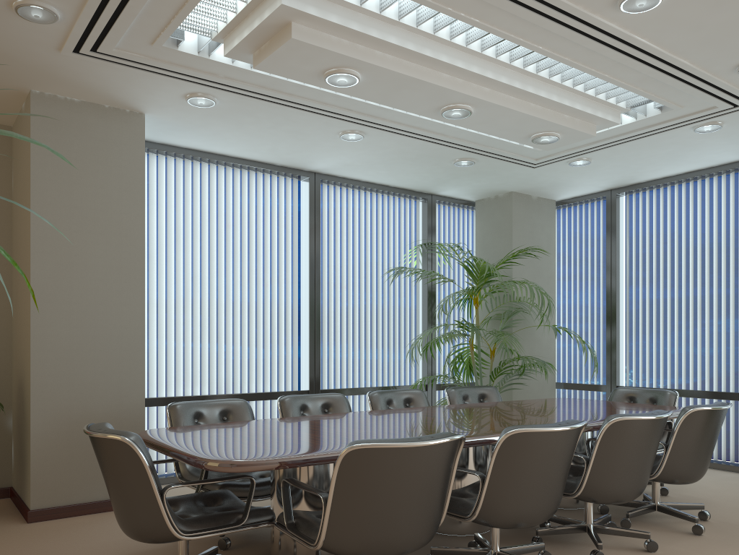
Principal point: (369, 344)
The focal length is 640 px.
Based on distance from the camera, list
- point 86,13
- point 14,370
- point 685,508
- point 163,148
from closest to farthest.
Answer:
point 86,13
point 685,508
point 14,370
point 163,148

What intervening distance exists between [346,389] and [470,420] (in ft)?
9.22

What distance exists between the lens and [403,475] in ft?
8.68

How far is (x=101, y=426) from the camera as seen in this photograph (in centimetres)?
306

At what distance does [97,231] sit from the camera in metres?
4.73

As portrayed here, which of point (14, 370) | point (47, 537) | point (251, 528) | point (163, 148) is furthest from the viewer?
point (163, 148)

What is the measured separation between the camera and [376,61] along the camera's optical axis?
144 inches

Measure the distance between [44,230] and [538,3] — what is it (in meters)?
3.55

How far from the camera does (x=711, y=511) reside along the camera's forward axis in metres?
4.78

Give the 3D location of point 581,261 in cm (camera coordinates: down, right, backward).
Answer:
(-103, 261, -784)

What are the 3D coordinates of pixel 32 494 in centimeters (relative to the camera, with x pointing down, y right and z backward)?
(105, -237, -448)

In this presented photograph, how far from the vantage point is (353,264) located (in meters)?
7.08

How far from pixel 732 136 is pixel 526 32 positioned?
2.88 metres

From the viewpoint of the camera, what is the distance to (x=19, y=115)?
4.92 meters

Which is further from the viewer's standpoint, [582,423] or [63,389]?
[63,389]

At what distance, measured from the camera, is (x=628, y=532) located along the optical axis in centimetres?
389

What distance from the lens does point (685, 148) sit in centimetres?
581

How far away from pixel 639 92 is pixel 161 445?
396 centimetres

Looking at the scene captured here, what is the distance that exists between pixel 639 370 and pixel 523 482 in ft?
15.5

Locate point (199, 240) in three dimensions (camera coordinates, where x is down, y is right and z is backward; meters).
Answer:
(-0.99, -1.60, -6.00)

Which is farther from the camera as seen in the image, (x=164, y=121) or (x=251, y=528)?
(x=164, y=121)

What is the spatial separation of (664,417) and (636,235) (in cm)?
420

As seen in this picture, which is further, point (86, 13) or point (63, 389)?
point (63, 389)
